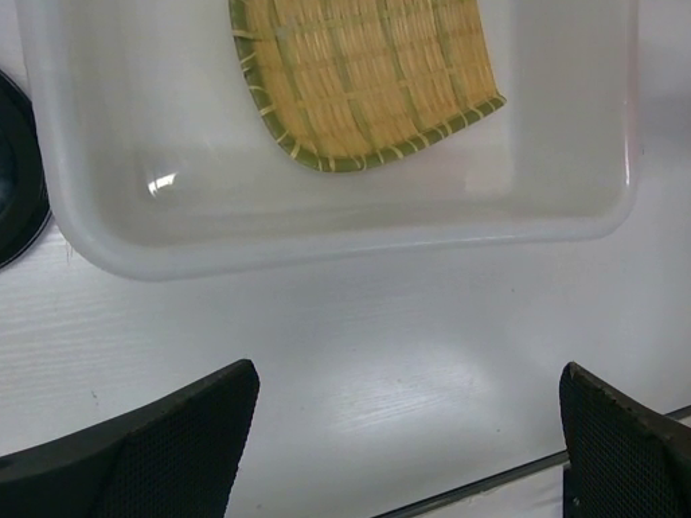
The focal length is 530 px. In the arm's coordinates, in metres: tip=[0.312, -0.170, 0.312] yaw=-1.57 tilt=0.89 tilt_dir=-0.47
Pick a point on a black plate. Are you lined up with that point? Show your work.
Black plate: at (20, 190)
Spot straight below the gripper: (231, 291)
Error right in the picture ≈ -0.127 m
Error up in the picture ≈ 0.070 m
Picture right, in the arm's axes = (cos(yaw), sin(yaw)) = (cos(-1.57), sin(-1.57)) = (0.001, -1.000)
Picture up, in the arm's axes = (-sin(yaw), cos(yaw)) = (1.000, 0.001)
Move = error right × picture right + error up × picture up = -0.127 × (0.001, -1.000) + 0.070 × (1.000, 0.001) = (0.070, 0.127) m
Goal = tip + move = (0.312, -0.170) + (0.070, 0.127) = (0.382, -0.043) m
Length of the move = √(0.070² + 0.127²) = 0.145 m
Lined up (within 0.02 m)? 0.145 ≥ 0.02, so no
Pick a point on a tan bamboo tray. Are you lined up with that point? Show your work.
Tan bamboo tray: at (364, 73)
Spot straight below the gripper: (231, 291)
Error right in the picture ≈ 0.103 m
Error up in the picture ≈ 0.172 m
Picture right, in the arm's axes = (cos(yaw), sin(yaw)) = (cos(-1.57), sin(-1.57)) = (0.001, -1.000)
Picture up, in the arm's axes = (-sin(yaw), cos(yaw)) = (1.000, 0.001)
Move = error right × picture right + error up × picture up = 0.103 × (0.001, -1.000) + 0.172 × (1.000, 0.001) = (0.172, -0.103) m
Goal = tip + move = (0.312, -0.170) + (0.172, -0.103) = (0.484, -0.273) m
Length of the move = √(0.172² + (-0.103)²) = 0.200 m
Lined up (within 0.02 m)? 0.200 ≥ 0.02, so no
